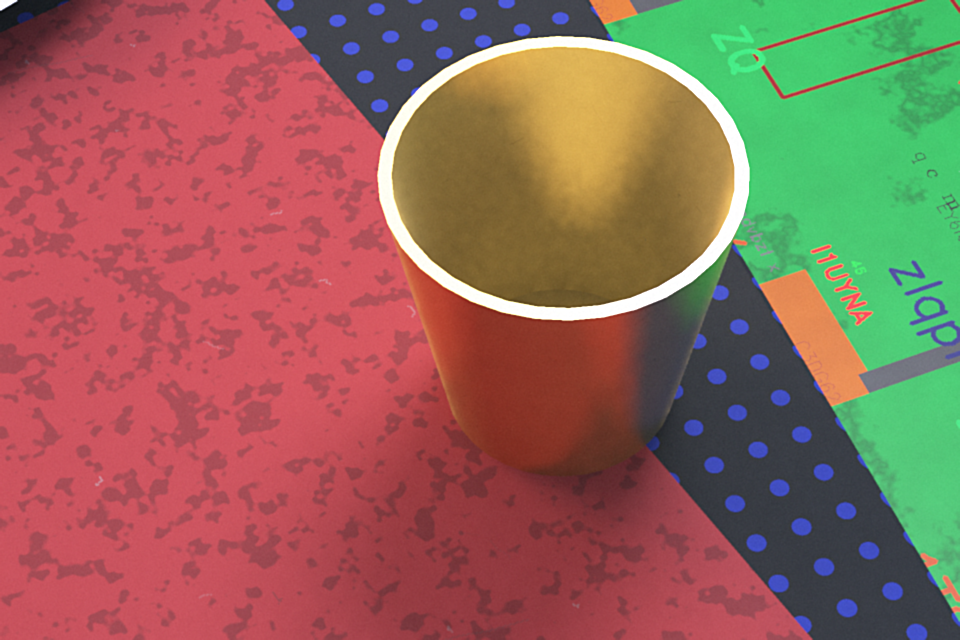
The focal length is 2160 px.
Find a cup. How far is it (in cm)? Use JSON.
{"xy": [562, 226], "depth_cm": 57.7}
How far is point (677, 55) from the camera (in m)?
1.64
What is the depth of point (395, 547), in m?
0.55
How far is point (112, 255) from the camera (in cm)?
60.9
